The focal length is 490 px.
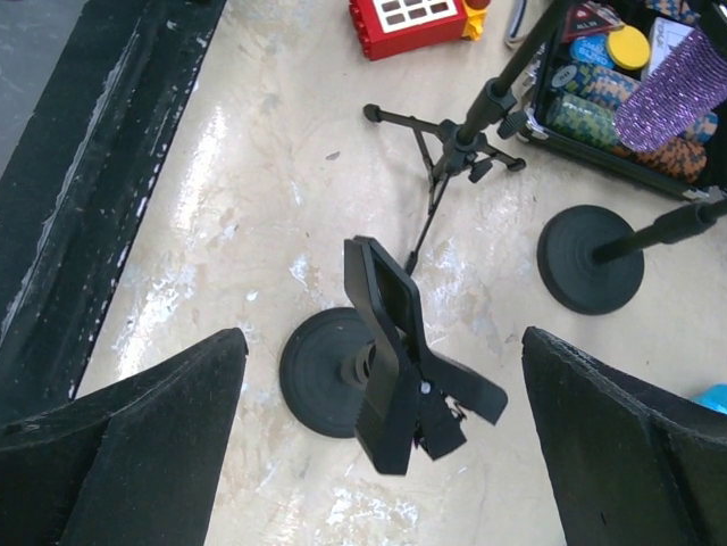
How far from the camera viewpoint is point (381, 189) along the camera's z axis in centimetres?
46.7

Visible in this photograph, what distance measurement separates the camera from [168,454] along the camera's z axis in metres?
0.093

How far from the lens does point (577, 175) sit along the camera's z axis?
49.9 cm

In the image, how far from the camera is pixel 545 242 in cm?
46.5

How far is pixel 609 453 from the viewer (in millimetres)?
94

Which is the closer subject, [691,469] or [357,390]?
[691,469]

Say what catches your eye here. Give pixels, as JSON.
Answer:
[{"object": "red toy block", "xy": [412, 17]}]

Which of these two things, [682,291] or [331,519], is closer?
[331,519]

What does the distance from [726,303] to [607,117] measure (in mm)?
234

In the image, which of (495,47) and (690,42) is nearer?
(690,42)

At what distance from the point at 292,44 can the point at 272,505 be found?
0.419m

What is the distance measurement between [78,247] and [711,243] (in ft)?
2.010

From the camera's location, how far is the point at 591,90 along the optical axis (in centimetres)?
47.4

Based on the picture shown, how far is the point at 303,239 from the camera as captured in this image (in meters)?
0.448

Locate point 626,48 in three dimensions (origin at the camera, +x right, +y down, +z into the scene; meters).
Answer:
(0.278, -0.237, 0.508)

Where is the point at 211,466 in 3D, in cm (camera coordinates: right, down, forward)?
(-3.6, 4.6, 11.7)

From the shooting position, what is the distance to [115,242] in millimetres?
422

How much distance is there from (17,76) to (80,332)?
0.229 m
